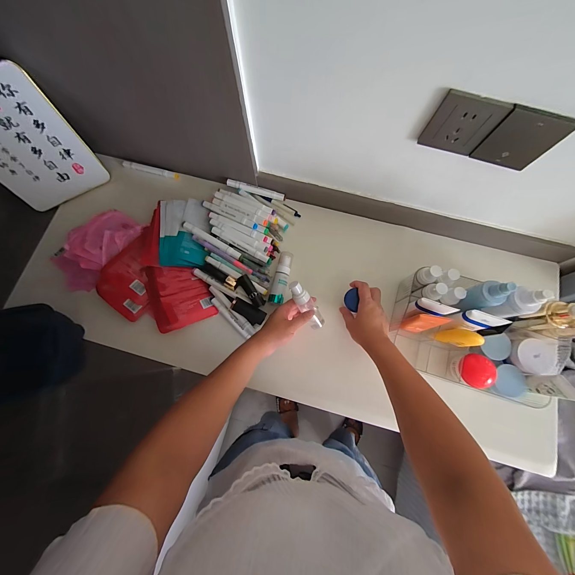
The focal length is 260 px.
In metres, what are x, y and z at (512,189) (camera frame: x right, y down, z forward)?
(0.521, -0.227, 0.601)

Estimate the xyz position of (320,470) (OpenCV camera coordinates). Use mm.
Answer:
(38, 212, 300)

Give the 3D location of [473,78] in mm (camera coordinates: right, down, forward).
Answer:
(461, -516, 642)

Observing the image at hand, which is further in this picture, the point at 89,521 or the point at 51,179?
the point at 51,179

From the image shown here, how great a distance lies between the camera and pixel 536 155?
38.1 cm

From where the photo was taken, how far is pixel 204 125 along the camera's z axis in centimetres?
50.6

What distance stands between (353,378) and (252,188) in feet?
1.60

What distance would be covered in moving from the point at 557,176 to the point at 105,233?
3.221 feet

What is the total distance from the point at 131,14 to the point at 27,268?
565mm

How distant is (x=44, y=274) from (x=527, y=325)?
41.57 inches

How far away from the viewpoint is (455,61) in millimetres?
641

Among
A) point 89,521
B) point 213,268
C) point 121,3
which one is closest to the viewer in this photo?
point 89,521

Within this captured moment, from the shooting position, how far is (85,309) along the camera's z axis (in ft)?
1.83

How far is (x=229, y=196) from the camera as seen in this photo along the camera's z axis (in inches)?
23.44

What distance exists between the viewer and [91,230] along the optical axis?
0.56 metres

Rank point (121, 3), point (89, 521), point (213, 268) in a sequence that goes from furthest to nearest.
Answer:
point (213, 268) > point (121, 3) > point (89, 521)

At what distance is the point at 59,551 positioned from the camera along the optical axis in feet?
0.68

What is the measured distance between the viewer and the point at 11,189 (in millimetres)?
551

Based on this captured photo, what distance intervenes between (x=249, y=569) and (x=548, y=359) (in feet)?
2.01

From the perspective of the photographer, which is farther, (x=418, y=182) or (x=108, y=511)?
(x=418, y=182)

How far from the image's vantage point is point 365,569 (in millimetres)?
189

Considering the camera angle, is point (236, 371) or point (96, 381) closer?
point (236, 371)

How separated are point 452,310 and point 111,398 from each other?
73.2 cm
